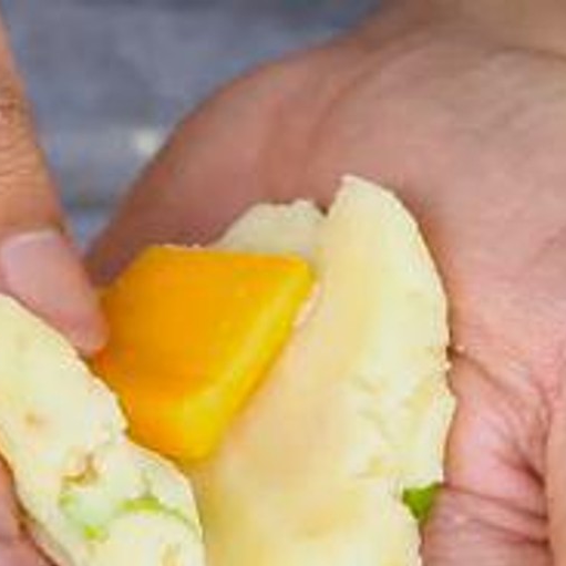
From the image, the width of the orange cheddar cheese cube is estimated at 21mm.
